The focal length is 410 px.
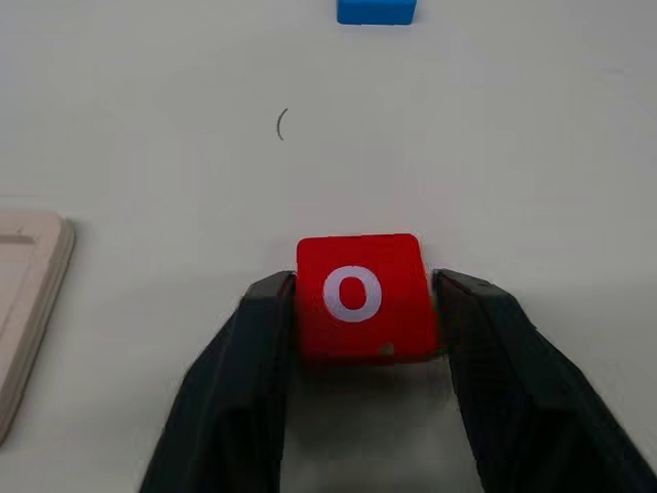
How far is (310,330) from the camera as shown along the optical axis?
0.308 feet

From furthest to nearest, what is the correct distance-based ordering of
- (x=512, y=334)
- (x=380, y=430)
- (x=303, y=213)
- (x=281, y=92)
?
(x=281, y=92)
(x=303, y=213)
(x=380, y=430)
(x=512, y=334)

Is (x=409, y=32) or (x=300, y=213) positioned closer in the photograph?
(x=300, y=213)

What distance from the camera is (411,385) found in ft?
0.310

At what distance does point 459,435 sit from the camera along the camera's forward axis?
0.295ft

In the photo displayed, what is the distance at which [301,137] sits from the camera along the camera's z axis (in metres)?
0.141

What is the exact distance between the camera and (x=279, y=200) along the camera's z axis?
0.123 meters

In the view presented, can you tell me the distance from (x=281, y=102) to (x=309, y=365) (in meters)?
0.099

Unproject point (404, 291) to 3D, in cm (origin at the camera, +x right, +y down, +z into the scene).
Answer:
(1.9, 1.1, 9.6)

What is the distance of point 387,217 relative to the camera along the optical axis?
0.119 meters

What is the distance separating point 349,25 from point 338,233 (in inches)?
4.33

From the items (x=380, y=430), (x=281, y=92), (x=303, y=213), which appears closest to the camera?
(x=380, y=430)

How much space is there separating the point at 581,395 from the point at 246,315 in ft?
0.188

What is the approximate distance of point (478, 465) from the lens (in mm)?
80

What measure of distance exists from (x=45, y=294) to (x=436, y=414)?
103 mm

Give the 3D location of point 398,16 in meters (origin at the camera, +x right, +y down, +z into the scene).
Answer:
(0.032, -0.098, 0.172)

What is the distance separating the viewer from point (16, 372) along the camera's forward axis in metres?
0.094

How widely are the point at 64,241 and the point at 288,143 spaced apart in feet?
0.246

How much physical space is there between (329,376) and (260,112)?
0.321 feet

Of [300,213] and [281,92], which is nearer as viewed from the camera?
[300,213]

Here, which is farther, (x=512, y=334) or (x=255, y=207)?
(x=255, y=207)

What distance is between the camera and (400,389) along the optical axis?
9.4 centimetres

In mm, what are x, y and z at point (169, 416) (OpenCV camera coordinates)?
(-23, 26, 62)
